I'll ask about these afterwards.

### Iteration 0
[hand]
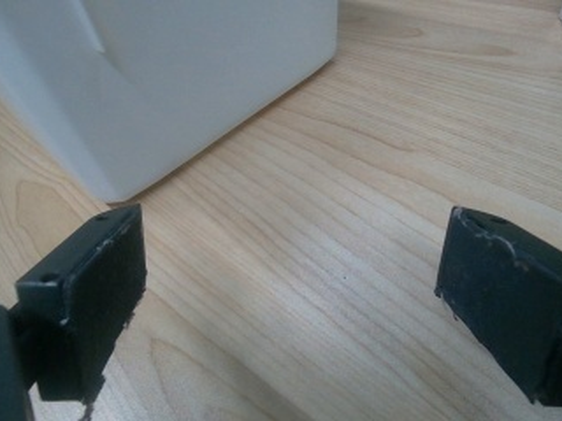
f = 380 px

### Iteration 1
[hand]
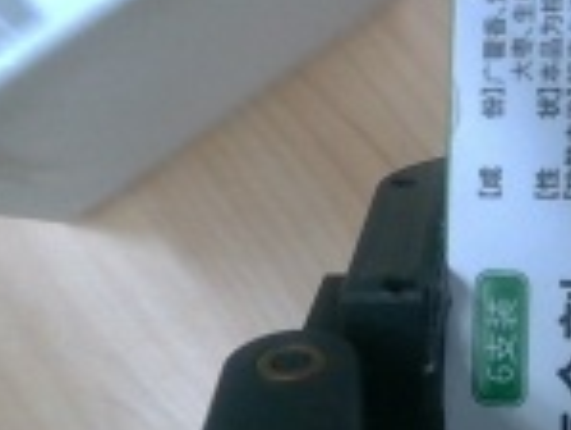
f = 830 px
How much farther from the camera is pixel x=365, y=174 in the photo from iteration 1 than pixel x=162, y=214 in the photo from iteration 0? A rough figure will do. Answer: 0.14 m.
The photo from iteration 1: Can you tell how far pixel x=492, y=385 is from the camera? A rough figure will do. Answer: Roughly 0.08 m.
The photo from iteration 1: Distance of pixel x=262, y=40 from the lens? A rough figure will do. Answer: Roughly 0.26 m.
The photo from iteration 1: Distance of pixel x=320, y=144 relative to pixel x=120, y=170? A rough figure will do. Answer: Roughly 0.07 m.
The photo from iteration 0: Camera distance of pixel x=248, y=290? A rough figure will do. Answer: Roughly 0.13 m.
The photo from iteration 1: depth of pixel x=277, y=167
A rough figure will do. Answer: Roughly 0.30 m.
